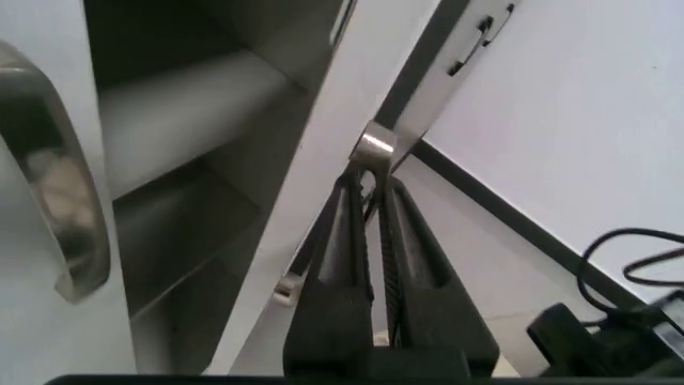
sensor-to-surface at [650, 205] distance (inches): 36.8
